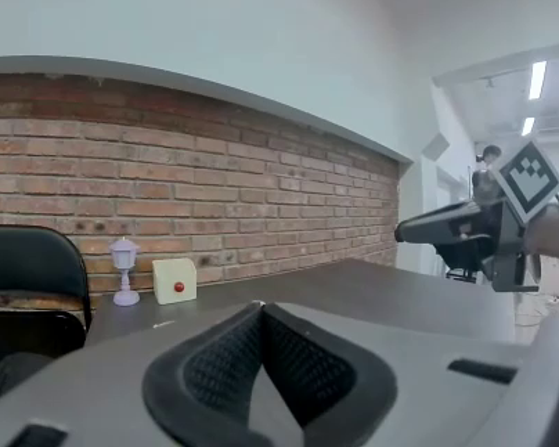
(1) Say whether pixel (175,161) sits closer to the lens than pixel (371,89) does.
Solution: yes
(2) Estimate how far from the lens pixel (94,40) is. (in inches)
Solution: 12.1
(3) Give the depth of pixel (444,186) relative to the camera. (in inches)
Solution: 103.1
